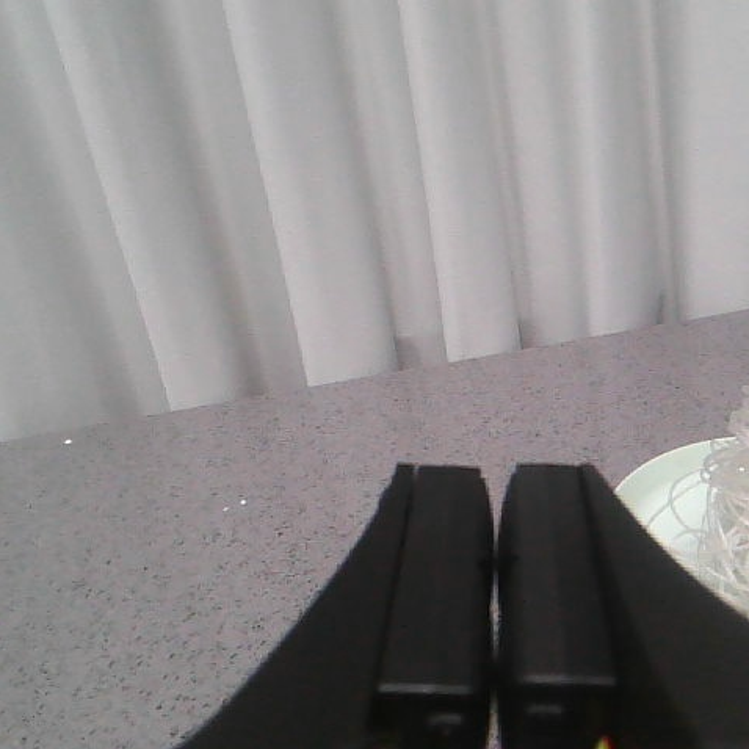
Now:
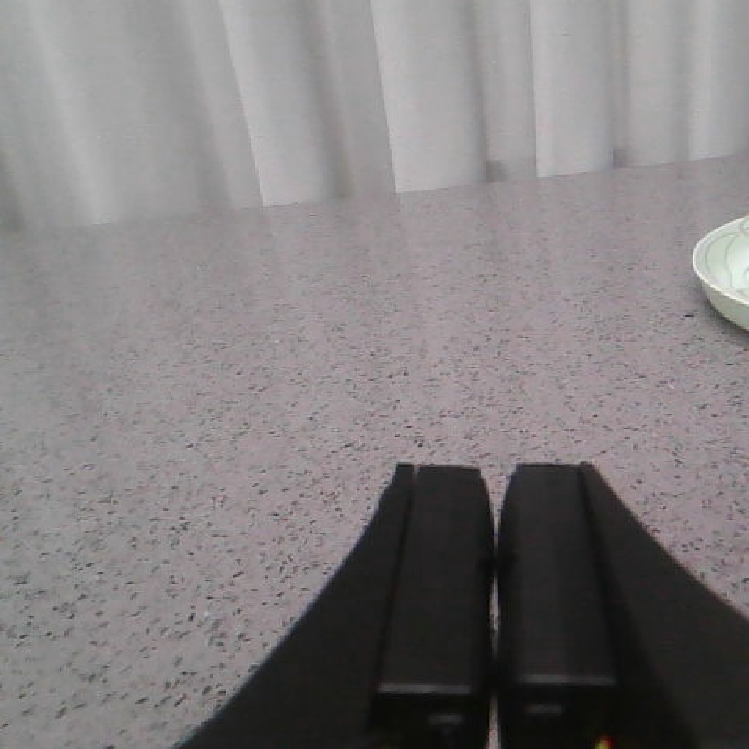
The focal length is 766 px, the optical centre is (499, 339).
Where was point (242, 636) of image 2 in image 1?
out of view
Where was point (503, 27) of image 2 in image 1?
[404, 224]
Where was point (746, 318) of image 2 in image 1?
hidden
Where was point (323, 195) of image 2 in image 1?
[233, 391]
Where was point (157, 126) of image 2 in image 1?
[54, 339]
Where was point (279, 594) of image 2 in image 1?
out of view
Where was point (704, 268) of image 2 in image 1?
hidden
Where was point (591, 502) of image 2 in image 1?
on the gripper
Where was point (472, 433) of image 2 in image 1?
out of view
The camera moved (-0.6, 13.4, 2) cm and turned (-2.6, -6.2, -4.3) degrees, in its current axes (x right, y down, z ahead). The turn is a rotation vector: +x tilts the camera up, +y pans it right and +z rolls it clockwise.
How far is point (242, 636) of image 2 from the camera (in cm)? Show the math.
Same point in image 1: out of view, so can't triangulate
Depth by eye ~ 21.4 cm
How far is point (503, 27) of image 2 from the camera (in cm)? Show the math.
Same point in image 1: (404, 224)
Lens distortion: small
With the camera's turn undone = (404, 224) rotated by (2.6, 6.2, 4.3) degrees = (497, 185)
Parallax in y = 185 - 27 = 158 px
Pixels from centre = 185 - 339 = -154 px
Depth = (focal length * move down - pixels from centre * move ahead) / parallax = (766 * 13.4 - (-154) * 2) / 158 = (10264.4 - (-308)) / 158 = 10572.4 / 158 = 66.9 cm
